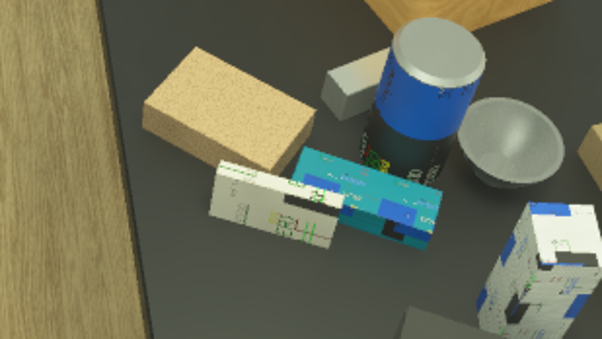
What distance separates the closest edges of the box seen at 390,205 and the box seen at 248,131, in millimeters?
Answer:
About 7 millimetres.
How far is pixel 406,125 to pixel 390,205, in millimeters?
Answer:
About 59 millimetres.
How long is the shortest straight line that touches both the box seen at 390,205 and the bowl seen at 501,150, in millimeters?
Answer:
About 30 millimetres.
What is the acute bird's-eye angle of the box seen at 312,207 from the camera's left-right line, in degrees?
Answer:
About 13°.
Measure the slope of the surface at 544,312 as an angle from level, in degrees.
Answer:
About 90°.
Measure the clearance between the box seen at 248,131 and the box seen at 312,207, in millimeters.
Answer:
About 19 millimetres.
